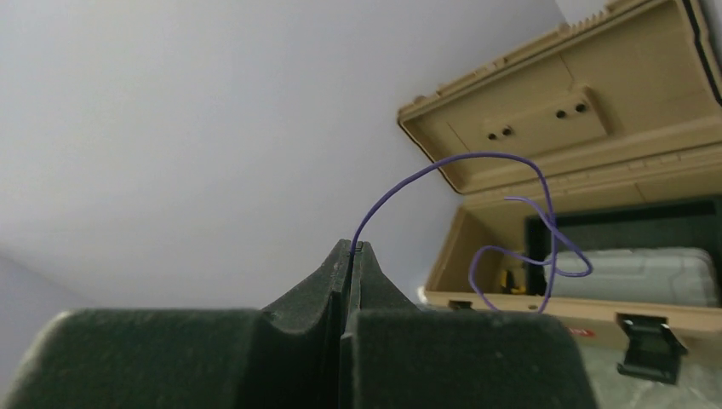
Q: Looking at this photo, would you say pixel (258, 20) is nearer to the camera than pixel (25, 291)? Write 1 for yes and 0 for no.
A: 1
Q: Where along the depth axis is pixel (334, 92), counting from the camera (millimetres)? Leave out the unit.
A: 695
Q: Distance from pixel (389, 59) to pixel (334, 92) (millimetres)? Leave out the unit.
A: 118
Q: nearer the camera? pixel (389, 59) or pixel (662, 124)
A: pixel (662, 124)
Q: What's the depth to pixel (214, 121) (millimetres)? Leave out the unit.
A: 721
